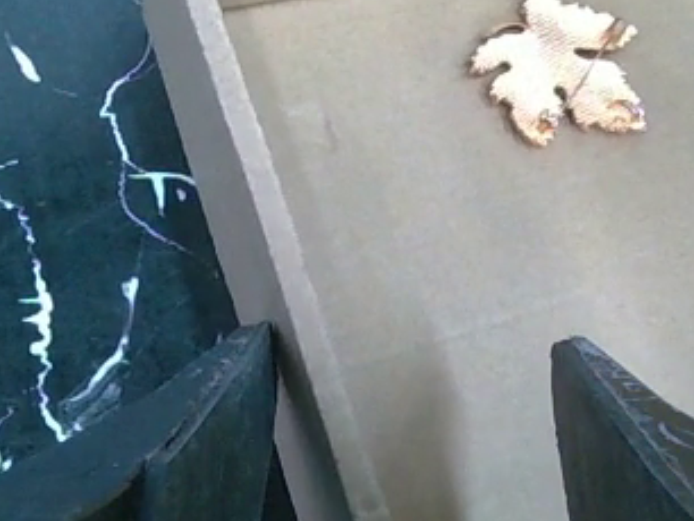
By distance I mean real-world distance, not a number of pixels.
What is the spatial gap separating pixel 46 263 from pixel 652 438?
137 millimetres

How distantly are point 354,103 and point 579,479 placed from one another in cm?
11.4

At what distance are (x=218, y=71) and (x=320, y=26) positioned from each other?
3.14 inches

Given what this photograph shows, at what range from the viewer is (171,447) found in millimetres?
92

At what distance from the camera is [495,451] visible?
7.50 inches

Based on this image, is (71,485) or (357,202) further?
(357,202)

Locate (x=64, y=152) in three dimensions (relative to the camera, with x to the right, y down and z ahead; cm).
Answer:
(-6.1, -2.4, 19.9)

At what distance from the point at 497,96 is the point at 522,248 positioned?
3.8 cm

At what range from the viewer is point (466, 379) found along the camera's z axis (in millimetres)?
194

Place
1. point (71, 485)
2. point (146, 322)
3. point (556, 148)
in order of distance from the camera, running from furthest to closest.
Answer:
1. point (556, 148)
2. point (146, 322)
3. point (71, 485)

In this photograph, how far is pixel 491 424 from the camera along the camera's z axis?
19.2 centimetres

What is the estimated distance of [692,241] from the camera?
0.213 meters

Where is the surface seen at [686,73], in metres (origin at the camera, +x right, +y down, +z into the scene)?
(0.090, -0.050, 0.227)

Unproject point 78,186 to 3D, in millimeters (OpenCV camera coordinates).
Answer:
(-58, -16, 197)

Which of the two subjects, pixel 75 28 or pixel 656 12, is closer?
pixel 75 28

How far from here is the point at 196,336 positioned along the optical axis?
19.1 cm

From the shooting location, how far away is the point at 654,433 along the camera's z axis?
97 mm

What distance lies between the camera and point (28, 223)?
0.193 metres

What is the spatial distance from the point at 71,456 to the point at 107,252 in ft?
0.357

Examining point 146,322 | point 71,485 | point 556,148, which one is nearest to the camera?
point 71,485

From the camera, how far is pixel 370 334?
0.194m

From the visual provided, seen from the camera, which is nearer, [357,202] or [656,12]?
[357,202]

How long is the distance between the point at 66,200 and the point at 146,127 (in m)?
0.024
